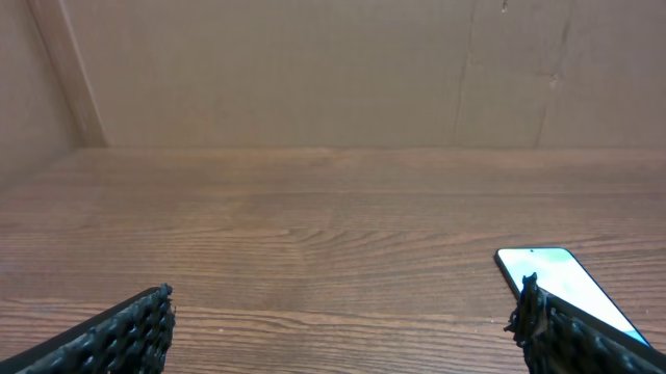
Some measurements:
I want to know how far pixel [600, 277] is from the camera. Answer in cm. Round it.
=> Around 33 centimeters
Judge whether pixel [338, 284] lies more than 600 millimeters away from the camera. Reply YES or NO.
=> NO
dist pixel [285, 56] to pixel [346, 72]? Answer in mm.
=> Around 104 millimeters
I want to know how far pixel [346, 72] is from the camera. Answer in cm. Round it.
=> Around 57 centimeters
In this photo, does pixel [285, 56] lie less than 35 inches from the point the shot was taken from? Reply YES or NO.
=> YES
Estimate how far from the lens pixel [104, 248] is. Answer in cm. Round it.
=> Around 39 centimeters
